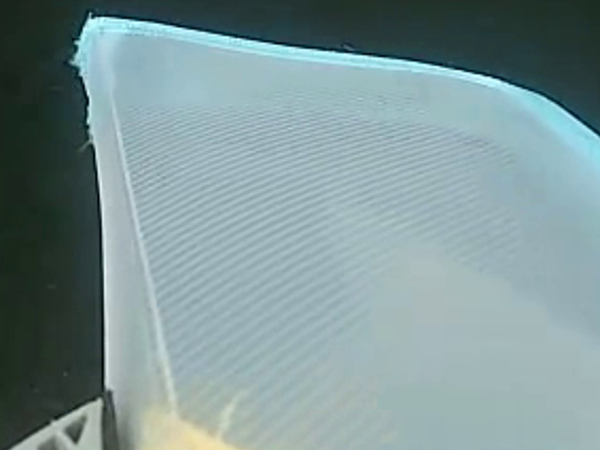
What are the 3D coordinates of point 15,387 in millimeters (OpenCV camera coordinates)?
(-71, 41, 235)

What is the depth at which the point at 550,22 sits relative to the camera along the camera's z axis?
1.101 feet

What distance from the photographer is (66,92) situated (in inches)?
11.24

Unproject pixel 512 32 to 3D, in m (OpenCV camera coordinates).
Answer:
(0.069, -0.063, 0.330)

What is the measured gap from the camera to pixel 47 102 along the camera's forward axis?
0.283 m

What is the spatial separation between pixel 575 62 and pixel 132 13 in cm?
14.4

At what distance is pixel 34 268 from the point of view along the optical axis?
9.99 inches

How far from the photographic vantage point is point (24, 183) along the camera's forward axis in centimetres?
26.7

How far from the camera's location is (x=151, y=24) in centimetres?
28.5

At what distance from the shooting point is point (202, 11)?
31.2cm

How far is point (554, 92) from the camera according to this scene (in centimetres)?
31.9

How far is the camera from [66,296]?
0.251 meters

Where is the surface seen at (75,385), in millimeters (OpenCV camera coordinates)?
(-57, 40, 238)
